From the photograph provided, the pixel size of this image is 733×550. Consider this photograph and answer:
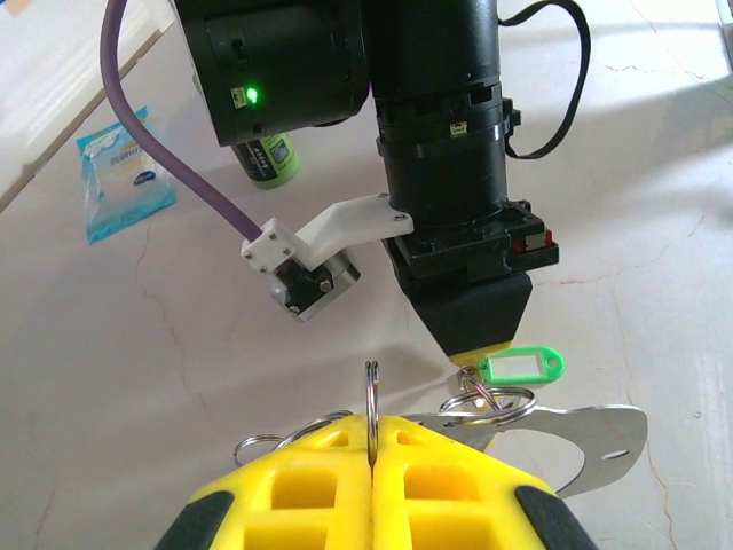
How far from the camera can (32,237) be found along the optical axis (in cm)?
45.9

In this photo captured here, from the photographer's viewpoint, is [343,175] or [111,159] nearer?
[343,175]

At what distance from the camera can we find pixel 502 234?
185 millimetres

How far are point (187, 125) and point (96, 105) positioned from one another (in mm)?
206

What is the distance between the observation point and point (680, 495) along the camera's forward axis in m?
0.216

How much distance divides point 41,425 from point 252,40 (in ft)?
1.059

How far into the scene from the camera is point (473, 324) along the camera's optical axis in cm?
22.4

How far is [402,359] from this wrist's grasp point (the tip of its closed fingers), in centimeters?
19.8

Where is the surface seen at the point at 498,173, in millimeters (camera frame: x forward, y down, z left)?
(197, -44, -58)

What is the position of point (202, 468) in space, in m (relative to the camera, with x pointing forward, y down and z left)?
(0.277, 0.120, 0.102)

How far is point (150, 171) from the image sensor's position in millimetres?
458

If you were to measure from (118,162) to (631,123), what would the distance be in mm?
491

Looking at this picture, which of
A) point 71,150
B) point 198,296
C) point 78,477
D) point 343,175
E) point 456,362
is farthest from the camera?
point 71,150

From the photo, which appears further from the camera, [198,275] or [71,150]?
[71,150]

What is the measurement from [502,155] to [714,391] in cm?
17.5

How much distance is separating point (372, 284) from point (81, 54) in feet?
1.894

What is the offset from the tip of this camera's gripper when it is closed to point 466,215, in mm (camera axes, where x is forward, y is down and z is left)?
(105, -61, -42)

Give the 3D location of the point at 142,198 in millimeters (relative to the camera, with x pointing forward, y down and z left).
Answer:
(442, -75, 222)

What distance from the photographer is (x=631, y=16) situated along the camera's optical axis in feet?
1.452

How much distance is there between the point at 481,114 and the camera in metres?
0.180

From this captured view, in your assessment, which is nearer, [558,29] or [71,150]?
[558,29]

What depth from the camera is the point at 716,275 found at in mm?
274

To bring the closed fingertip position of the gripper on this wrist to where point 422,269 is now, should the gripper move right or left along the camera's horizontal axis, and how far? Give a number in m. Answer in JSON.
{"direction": "right", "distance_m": 0.021}

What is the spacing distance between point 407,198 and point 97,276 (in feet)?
1.085

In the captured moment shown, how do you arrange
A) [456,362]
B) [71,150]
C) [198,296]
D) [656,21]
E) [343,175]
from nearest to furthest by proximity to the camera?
[456,362], [198,296], [343,175], [656,21], [71,150]

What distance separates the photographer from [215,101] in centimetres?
15.4

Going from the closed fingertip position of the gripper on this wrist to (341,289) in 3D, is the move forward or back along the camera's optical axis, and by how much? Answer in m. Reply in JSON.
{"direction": "forward", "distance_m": 0.123}
